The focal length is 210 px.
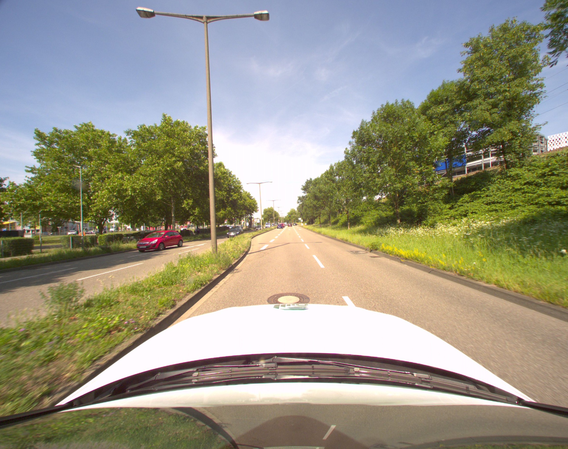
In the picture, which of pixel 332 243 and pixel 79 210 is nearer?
pixel 332 243

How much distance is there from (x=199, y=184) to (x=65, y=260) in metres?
16.9

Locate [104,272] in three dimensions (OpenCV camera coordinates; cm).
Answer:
(-699, 184, 810)

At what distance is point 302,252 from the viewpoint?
1162cm

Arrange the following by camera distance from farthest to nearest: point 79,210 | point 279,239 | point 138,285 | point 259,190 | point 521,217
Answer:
point 259,190 → point 79,210 → point 279,239 → point 521,217 → point 138,285

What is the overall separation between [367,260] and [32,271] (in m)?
14.9

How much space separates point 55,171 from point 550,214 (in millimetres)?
40214

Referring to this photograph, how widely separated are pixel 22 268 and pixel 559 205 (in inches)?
1027

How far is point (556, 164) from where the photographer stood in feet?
39.0

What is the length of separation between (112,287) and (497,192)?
2078 centimetres

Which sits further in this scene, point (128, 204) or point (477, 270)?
point (128, 204)

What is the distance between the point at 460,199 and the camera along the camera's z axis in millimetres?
18024

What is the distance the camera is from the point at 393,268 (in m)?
7.10

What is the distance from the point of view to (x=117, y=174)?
24.1 meters

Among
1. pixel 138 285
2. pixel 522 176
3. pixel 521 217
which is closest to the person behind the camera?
pixel 138 285

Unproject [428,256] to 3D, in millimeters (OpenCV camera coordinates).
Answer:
(4377, 1014, 6603)

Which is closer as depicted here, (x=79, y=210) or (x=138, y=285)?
(x=138, y=285)

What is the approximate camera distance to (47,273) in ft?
27.8

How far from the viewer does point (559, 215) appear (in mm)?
9542

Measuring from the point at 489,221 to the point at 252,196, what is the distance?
218ft

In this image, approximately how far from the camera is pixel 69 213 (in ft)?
78.6

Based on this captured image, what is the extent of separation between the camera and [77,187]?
2826 centimetres

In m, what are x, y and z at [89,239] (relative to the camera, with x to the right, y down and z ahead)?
(-22.03, 1.76, 23.60)
